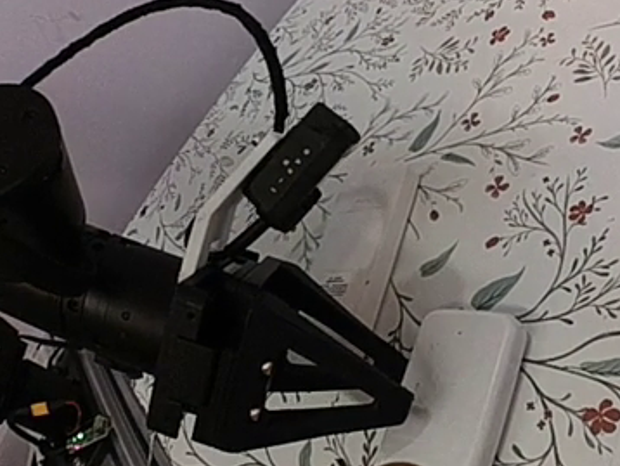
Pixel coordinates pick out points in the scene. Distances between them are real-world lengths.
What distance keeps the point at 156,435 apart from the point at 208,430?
8.81 inches

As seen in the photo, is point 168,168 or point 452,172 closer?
point 452,172

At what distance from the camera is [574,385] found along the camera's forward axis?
0.224 meters

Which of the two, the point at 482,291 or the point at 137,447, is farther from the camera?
the point at 137,447

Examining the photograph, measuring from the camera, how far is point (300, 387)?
262 mm

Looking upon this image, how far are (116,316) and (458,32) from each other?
325 mm

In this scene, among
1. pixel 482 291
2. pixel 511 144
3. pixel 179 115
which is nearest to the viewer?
pixel 482 291

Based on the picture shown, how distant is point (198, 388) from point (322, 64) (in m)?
0.404

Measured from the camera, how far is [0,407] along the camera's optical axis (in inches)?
18.39

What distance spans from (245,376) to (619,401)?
0.149 metres

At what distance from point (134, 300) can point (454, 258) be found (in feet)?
0.547

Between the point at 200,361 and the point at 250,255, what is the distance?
0.289 ft

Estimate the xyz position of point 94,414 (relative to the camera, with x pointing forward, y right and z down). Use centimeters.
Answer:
(49.2, -19.6, 16.3)

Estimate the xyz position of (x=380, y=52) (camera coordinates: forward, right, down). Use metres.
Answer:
(0.489, 0.059, -0.155)

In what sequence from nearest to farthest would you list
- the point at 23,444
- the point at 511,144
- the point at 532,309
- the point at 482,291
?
the point at 532,309
the point at 482,291
the point at 511,144
the point at 23,444

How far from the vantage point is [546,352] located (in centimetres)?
24.2

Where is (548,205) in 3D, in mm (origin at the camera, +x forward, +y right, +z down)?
(282, 120, -13)

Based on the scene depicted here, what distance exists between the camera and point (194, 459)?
376 mm

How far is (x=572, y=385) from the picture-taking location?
22.5 cm

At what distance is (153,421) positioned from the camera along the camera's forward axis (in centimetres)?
22.1

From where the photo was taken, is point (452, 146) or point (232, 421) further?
point (452, 146)

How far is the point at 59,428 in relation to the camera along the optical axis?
1.621ft

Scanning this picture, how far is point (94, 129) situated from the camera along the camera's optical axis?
68.6 centimetres
